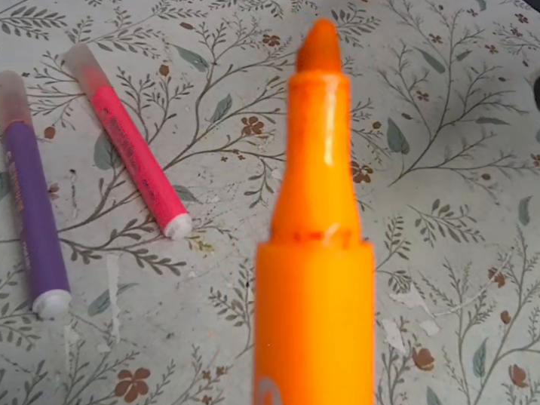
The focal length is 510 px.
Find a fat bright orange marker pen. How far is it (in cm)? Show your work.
Position in the image: (314, 322)
Edge pixels: (255, 316), (374, 317)
Span in pixels = √((374 − 255)² + (317 − 316)²) = 119 px
True span ≈ 1.4 cm
Distance = focal length × true span / span in pixels = 510 × 1.4 / 119 = 6.0 cm
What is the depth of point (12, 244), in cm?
23.7
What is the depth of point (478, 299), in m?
0.300
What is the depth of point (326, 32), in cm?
6.9
